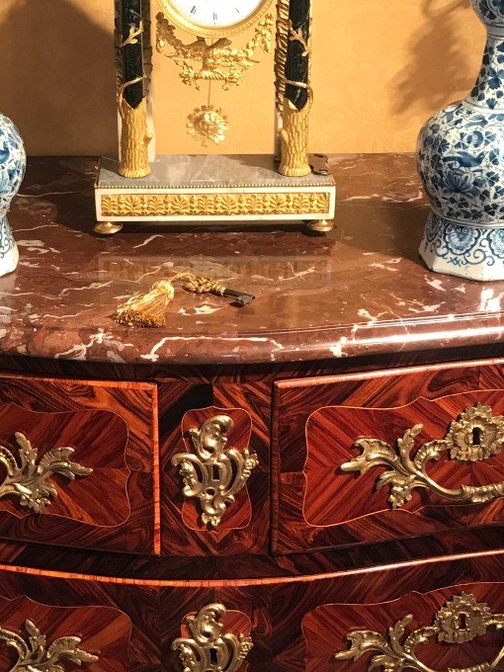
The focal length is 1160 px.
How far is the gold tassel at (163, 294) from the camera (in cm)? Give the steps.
Endpoints: (120, 324), (248, 292)
Physical size ≈ 16.4 cm
Apparent size = sqrt((248 - 120)^2 + (324 - 292)^2) = 132 px
Distance = focal length * physical size / apparent size = 1160 * 16.4 / 132 = 144.1 cm
